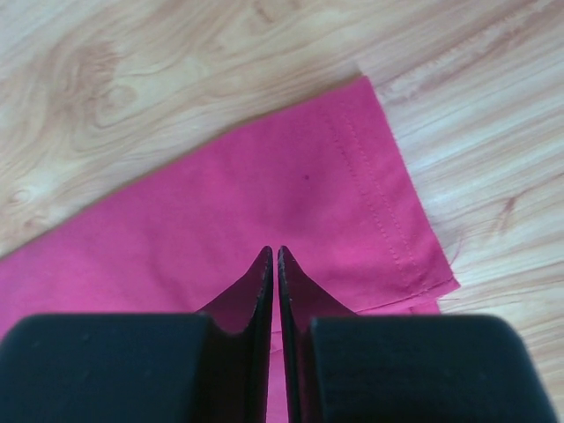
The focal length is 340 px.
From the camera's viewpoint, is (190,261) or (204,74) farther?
(190,261)

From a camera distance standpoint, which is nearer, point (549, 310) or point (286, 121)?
point (286, 121)

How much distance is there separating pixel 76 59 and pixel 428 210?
0.16 metres

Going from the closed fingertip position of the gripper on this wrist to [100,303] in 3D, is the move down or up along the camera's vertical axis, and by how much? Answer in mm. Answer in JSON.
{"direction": "down", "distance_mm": 31}

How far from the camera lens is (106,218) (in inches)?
6.48

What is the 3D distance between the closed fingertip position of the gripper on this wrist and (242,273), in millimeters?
30

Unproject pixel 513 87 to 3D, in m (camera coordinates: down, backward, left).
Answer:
(-0.048, -0.133, -0.093)

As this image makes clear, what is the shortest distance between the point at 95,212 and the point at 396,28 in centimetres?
15.4

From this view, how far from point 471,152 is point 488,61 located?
3.6 cm

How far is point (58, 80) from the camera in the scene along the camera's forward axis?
142 millimetres

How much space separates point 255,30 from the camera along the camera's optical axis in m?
0.13

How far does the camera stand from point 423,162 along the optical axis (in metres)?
0.15

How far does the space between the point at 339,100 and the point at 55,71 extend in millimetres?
118

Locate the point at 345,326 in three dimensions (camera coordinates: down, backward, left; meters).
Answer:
(0.012, -0.034, -0.007)

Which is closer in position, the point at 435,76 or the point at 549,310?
the point at 435,76

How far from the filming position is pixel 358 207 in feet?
0.51

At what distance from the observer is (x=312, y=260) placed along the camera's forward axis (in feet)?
0.54

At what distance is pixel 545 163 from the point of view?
0.14 meters

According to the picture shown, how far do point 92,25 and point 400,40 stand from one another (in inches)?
4.75

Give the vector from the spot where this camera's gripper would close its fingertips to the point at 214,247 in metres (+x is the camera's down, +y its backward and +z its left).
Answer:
(-0.002, -0.019, 0.030)

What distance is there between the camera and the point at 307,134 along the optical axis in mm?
143

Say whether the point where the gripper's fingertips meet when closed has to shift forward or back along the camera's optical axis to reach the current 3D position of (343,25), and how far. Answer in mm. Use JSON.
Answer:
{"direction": "back", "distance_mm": 20}

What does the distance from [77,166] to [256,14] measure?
104 millimetres

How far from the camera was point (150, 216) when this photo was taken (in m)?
0.16

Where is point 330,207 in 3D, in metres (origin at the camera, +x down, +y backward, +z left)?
(-0.001, -0.155, -0.024)
